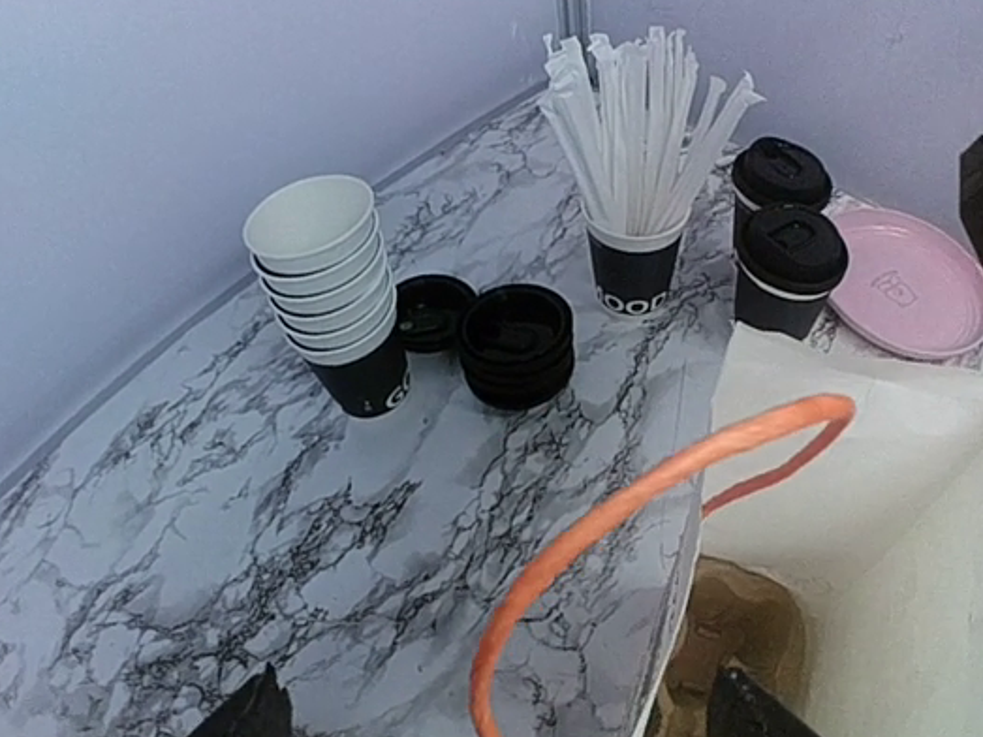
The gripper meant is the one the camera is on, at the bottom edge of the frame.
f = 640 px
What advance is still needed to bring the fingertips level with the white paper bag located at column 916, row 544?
13.2 cm
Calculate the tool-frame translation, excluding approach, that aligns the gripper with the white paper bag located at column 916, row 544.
Right 20.1 cm, then down 8.8 cm
